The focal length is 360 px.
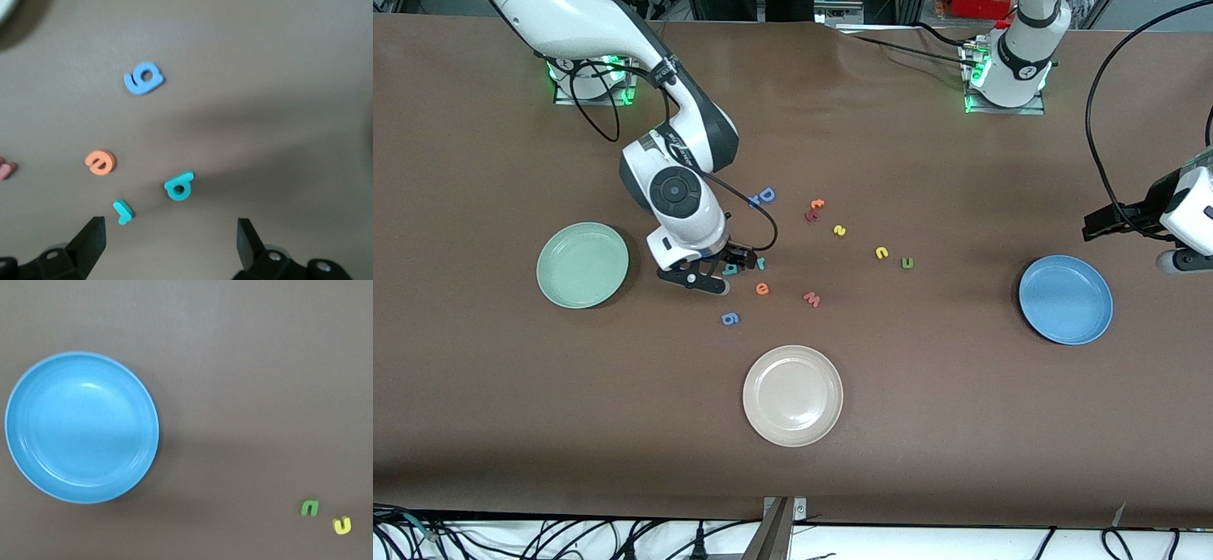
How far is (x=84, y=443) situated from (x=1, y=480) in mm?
132

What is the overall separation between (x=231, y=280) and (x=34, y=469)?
0.35m

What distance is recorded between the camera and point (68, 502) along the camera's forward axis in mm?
493

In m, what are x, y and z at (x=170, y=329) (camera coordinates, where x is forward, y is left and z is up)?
(0.471, 0.021, 0.115)

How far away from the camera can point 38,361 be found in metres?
0.46

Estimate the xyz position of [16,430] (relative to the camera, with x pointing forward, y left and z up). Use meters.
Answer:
(0.460, 0.224, -0.013)

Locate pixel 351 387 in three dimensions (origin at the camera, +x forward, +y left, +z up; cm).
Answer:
(50.1, -22.3, 4.3)

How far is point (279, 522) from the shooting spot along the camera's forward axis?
1.713ft

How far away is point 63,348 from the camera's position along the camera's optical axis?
0.46 metres

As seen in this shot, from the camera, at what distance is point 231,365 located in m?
0.48

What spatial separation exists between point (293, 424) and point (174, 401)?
16.9cm

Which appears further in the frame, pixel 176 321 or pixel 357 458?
pixel 357 458

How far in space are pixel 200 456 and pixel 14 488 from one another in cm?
26.5

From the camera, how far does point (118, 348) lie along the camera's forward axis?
0.47 meters

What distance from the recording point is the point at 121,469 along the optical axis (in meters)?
0.48

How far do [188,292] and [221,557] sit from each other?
374 millimetres

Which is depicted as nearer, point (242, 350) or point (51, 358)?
point (51, 358)

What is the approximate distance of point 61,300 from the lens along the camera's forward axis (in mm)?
455

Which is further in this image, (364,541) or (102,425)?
(364,541)

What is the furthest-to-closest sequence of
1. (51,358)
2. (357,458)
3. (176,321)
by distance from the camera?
(357,458) > (176,321) > (51,358)

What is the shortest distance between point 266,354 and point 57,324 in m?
0.27

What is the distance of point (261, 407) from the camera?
1.625 ft

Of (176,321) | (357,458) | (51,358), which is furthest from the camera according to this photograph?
(357,458)
